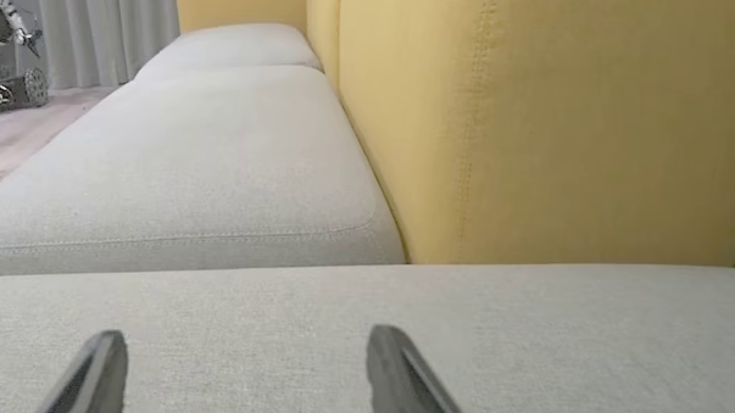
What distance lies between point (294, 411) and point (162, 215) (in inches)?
16.51

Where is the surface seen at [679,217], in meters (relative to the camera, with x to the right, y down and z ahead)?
(0.288, 0.014, 0.636)

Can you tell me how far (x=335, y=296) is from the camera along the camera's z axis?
42.8 centimetres

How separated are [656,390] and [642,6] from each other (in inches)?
13.50

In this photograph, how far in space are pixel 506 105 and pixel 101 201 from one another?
445 mm

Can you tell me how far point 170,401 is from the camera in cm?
29.8

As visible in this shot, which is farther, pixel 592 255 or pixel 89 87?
pixel 89 87

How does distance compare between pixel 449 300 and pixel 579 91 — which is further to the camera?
pixel 579 91

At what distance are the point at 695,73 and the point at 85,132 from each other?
0.818 metres

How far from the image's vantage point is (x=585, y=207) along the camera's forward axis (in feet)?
2.030

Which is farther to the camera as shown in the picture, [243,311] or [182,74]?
[182,74]

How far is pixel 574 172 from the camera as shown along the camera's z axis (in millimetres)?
605

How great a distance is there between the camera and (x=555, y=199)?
0.614 m

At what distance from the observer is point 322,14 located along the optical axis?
6.361ft

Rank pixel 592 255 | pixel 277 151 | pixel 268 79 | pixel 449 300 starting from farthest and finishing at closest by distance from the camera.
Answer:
pixel 268 79
pixel 277 151
pixel 592 255
pixel 449 300

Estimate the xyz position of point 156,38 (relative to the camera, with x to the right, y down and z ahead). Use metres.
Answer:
(-1.274, -1.027, 3.643)

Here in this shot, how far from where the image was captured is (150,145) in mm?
842

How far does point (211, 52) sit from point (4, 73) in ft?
5.961

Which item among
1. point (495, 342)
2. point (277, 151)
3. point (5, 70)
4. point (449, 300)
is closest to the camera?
point (495, 342)

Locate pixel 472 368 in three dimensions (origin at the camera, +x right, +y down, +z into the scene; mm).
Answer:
(58, 92, 347)

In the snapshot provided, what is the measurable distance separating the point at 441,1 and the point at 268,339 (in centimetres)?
40.6

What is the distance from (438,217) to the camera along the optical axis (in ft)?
2.160

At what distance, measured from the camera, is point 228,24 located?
9.378 feet
